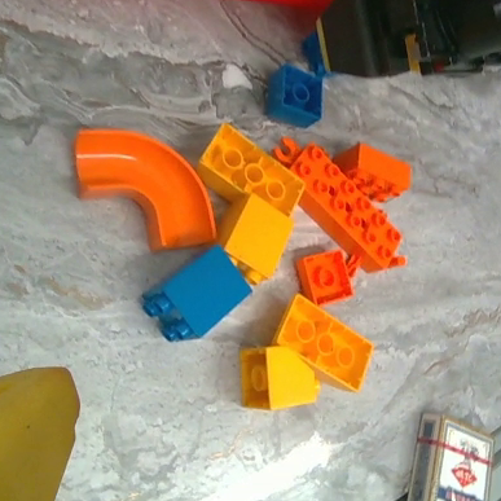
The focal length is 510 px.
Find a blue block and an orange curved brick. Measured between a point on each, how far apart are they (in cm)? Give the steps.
Blue block: pixel (198, 297), depth: about 25.1 cm
Orange curved brick: pixel (121, 163), depth: about 26.2 cm
Gap in the image plane: about 8.0 cm
Depth gap = 26.2 - 25.1 = 1.1 cm
Distance = sqrt(gap in the image plane^2 + depth gap^2) = sqrt(8.0^2 + 1.1^2) = 8.1 cm
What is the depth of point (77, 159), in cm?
25.4
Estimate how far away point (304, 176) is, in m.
0.32
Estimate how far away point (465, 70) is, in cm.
31.9
